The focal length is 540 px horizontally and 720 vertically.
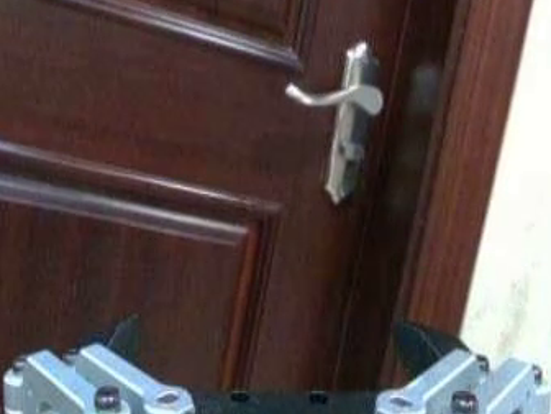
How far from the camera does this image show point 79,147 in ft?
1.829

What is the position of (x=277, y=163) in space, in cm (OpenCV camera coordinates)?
(0.1, -3.9, 62.8)

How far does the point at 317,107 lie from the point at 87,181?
0.877 feet

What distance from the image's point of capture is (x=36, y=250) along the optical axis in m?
0.567

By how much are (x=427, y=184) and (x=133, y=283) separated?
33.5 centimetres

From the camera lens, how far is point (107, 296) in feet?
1.978

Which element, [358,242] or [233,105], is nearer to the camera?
[233,105]

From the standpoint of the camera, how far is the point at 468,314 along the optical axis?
620 millimetres

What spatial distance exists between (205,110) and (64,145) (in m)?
0.154

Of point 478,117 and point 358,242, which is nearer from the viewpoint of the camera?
point 478,117

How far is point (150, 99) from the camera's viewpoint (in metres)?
0.570

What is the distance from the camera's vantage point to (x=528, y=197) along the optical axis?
0.610 metres

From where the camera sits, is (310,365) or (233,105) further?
(310,365)

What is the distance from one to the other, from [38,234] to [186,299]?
0.174 m

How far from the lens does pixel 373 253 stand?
2.151 ft

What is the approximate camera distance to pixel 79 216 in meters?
0.572

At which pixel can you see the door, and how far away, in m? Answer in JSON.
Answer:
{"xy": [274, 342], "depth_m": 0.675}

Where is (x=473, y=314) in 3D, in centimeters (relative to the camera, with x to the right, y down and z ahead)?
(21.8, 8.8, 62.1)
